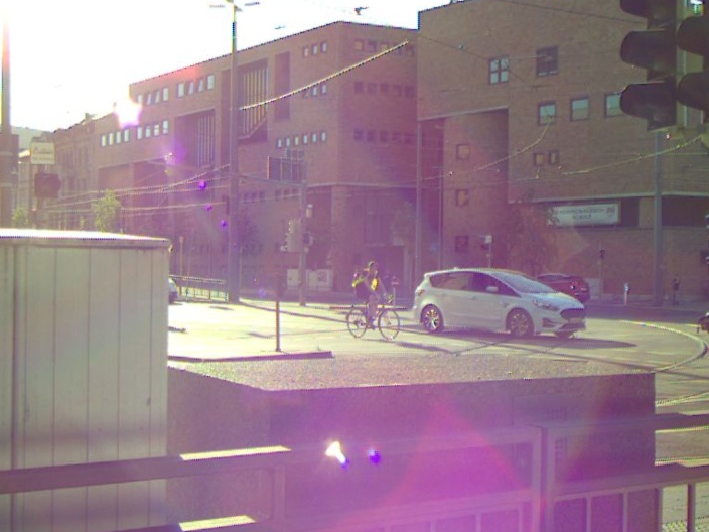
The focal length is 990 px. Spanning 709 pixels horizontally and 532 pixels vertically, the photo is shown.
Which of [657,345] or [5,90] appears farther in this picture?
[5,90]

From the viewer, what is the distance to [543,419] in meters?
10.5

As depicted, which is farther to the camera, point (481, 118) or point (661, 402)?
point (481, 118)

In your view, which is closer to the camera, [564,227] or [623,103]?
[623,103]

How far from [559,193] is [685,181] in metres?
8.10

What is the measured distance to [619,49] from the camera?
5.49 meters

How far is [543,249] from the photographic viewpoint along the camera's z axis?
6297 centimetres

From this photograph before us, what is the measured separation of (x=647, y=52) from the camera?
5515mm

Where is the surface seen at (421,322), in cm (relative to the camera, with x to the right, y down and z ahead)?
(173, 146, 2700)

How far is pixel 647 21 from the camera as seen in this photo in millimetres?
5633

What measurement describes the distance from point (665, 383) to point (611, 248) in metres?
54.4

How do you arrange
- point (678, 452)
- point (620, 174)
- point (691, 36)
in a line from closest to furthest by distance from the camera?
point (691, 36) → point (678, 452) → point (620, 174)

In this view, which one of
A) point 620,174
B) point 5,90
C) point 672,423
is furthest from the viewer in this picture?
point 620,174

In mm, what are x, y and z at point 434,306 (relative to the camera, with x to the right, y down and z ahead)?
(2036, 1031, 26389)

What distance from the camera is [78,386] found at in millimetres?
12320

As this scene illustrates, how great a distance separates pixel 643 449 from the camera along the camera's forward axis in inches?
349

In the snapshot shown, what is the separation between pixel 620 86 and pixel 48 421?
6.34m

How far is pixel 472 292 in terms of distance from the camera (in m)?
25.4

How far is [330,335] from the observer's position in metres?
22.1

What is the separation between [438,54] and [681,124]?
72.8 meters

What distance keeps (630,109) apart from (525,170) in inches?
2624

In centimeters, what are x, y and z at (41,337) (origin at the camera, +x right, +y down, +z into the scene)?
(-714, 157, 2201)

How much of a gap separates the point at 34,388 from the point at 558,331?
49.6 ft
